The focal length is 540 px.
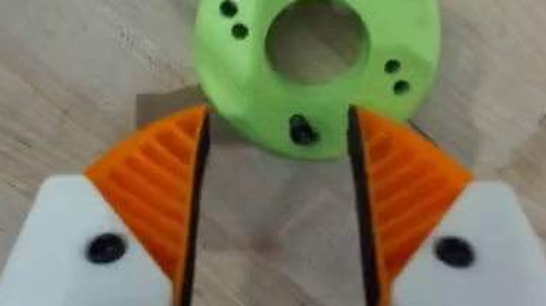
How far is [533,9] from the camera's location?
0.690 feet

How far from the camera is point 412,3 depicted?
0.190m

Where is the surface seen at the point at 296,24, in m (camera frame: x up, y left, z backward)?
(0.051, -0.009, -0.211)

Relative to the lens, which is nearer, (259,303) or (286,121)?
(286,121)

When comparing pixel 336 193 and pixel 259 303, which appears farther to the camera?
pixel 259 303

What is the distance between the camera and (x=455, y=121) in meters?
0.228

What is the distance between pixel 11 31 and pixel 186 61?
0.070 m

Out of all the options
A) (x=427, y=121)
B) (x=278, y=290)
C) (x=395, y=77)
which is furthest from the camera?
(x=278, y=290)

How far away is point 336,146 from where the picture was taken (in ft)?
0.686

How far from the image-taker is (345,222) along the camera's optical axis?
24.5 centimetres

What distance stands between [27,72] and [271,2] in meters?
0.106

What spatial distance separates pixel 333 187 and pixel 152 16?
10.5 cm

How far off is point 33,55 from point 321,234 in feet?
0.476

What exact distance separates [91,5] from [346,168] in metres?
0.125

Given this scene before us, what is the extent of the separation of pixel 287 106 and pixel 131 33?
7.0 centimetres

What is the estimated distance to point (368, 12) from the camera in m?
0.191

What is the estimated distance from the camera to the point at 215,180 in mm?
237

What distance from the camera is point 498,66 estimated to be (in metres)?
0.219

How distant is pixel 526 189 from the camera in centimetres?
24.0

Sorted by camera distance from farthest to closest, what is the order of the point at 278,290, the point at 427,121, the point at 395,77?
the point at 278,290, the point at 427,121, the point at 395,77

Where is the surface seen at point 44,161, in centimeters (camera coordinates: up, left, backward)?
(-0.3, 9.8, -23.3)

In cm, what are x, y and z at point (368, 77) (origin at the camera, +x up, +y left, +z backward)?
(2.9, -3.6, -20.1)

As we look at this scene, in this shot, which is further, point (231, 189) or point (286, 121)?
point (231, 189)
